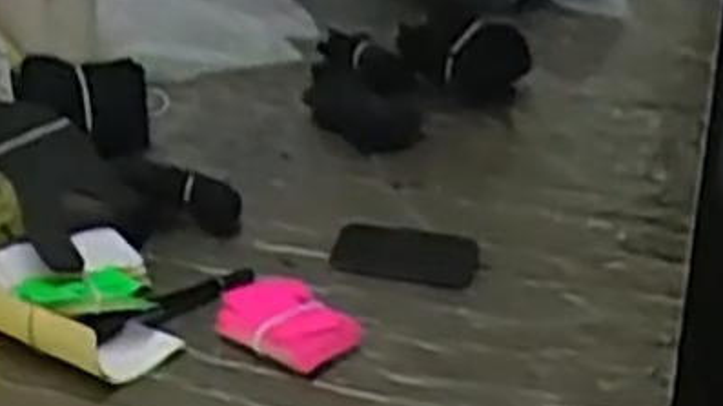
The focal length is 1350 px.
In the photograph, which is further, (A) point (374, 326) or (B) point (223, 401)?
(A) point (374, 326)

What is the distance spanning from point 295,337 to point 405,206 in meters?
0.21

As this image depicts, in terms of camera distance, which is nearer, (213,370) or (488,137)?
(213,370)

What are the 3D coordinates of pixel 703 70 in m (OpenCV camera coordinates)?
(0.286, -0.110, 1.162)

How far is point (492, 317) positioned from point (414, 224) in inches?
4.80

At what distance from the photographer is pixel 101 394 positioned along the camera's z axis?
0.67 meters

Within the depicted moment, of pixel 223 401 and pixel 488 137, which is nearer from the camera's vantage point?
pixel 223 401

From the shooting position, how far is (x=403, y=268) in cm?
82.7

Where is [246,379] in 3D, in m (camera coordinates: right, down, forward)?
(-0.059, 0.091, 0.692)

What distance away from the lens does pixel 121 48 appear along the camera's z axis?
1043 mm

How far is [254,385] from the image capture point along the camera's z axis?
2.260 ft

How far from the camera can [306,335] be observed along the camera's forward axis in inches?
28.40

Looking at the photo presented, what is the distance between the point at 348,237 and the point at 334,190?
0.195 feet

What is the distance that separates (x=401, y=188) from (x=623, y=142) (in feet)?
0.61

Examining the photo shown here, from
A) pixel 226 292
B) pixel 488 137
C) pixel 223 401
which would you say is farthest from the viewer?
pixel 488 137

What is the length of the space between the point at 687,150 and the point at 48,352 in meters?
0.53

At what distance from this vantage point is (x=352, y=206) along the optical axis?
907 millimetres

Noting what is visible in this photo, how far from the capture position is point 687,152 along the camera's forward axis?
39.92 inches

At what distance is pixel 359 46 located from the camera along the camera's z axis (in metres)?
1.09

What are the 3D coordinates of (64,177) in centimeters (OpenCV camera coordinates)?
(-17.1, -1.5, 77.4)

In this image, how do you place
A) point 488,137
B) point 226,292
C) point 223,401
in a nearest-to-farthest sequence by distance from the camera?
1. point 223,401
2. point 226,292
3. point 488,137

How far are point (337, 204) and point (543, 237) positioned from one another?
0.14 m

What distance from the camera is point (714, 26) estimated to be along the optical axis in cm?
137.3
